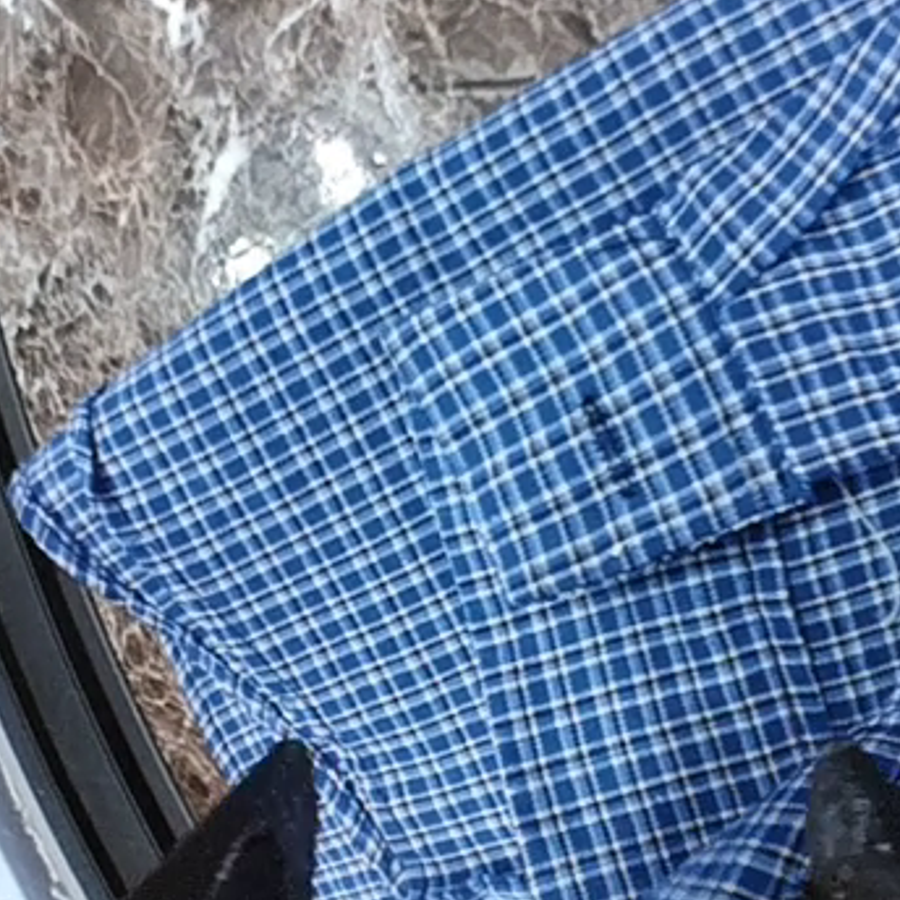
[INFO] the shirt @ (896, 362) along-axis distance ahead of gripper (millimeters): 53
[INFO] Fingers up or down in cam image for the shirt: up
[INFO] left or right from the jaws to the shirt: right
